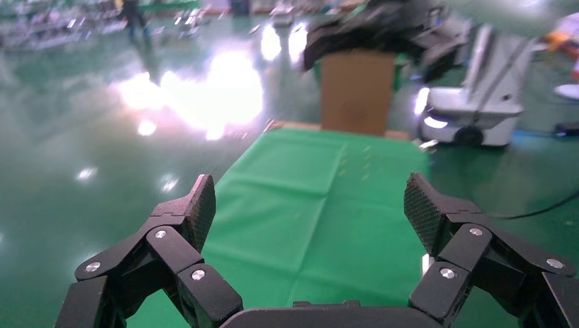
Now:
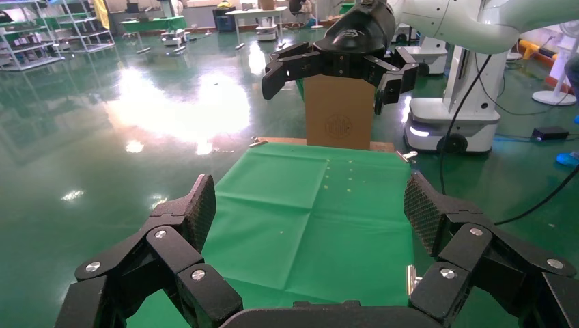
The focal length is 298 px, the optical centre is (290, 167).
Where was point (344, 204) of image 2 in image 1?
[359, 191]
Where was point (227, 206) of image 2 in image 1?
[240, 188]
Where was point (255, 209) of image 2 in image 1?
[270, 192]
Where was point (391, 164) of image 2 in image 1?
[407, 153]
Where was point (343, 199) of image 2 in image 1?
[358, 186]
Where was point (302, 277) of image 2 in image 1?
[316, 262]
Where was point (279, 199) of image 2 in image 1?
[294, 184]
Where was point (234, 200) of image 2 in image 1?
[247, 183]
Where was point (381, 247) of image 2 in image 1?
[397, 235]
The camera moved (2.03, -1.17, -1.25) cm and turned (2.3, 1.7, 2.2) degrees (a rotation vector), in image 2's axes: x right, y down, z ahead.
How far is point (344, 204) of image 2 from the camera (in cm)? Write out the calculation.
In image 1: (359, 191)
Lens distortion: small
Without the rotation = (359, 191) rotated by (-2.3, -1.7, -2.2) degrees = (351, 200)
Parallax in x = 351 − 344 = 7 px, too small to triangulate
Depth ≈ 88.6 cm
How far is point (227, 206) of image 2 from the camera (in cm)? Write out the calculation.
In image 1: (240, 188)
Lens distortion: small
Without the rotation = (240, 188) rotated by (-2.3, -1.7, -2.2) degrees = (232, 202)
Parallax in x = 232 − 227 = 5 px, too small to triangulate
Depth ≈ 86.4 cm
